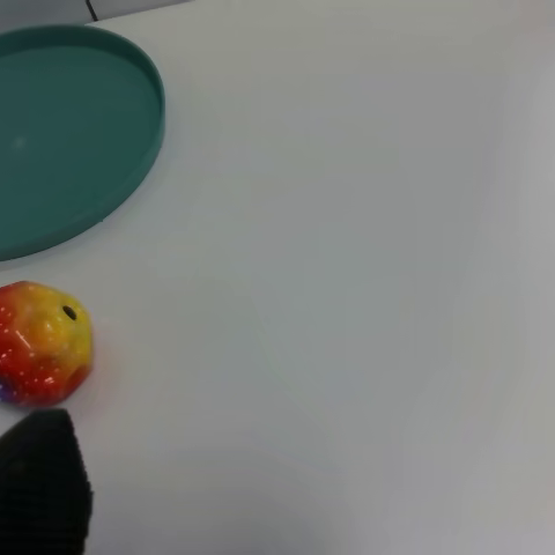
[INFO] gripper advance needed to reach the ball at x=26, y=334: 24 cm.
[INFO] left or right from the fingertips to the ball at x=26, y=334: Left.
